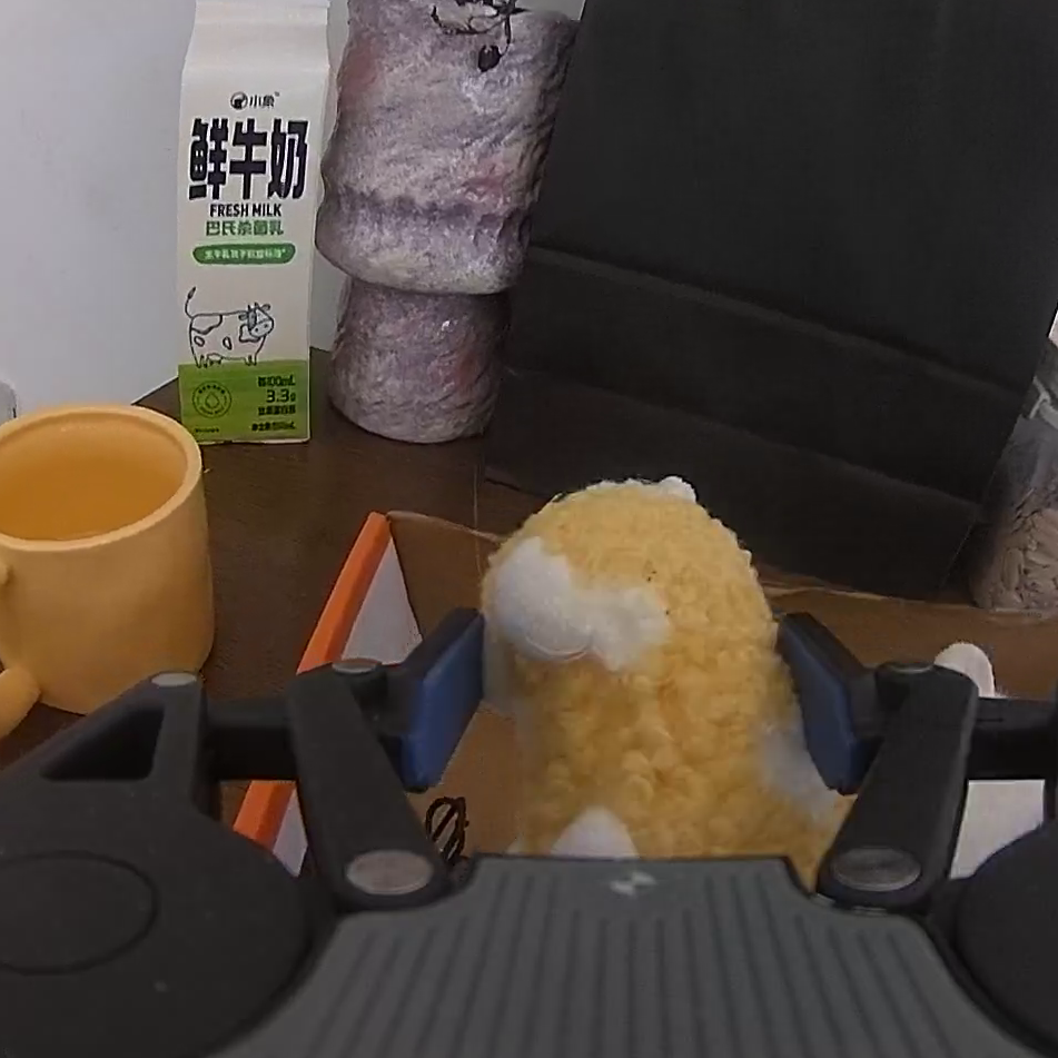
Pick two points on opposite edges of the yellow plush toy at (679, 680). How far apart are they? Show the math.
Actual span ≈ 4.8 cm
Edge pixels: (489, 691), (786, 675)
Span in pixels = sqrt((786 - 489)^2 + (691 - 675)^2) = 297 px
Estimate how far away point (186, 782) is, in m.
0.070
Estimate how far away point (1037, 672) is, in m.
0.306
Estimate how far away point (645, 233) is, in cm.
38.6
